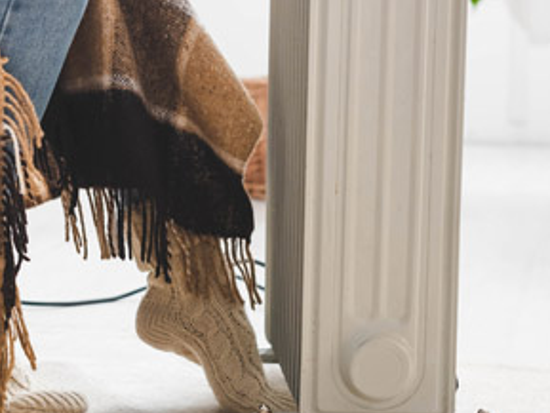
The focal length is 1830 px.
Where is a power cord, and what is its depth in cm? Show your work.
Location: (109, 295)
Edge pixels: (25, 305), (265, 265)
Apparent size = √((265 - 25)² + (305 - 265)²) = 243 px
Actual size ≈ 30.0 cm
Depth = focal length · actual size / apparent size = 1830 · 30.0 / 243 = 225.9 cm
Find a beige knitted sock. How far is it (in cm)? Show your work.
Location: (206, 334)
Edge pixels: (132, 221), (273, 410)
Apparent size = √((273 - 132)² + (410 - 221)²) = 236 px
Actual size ≈ 22.8 cm
Depth = focal length · actual size / apparent size = 1830 · 22.8 / 236 = 176.8 cm
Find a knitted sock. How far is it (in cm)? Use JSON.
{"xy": [16, 398], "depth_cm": 175.3}
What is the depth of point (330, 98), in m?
1.55
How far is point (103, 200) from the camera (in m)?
1.79
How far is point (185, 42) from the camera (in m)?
1.78
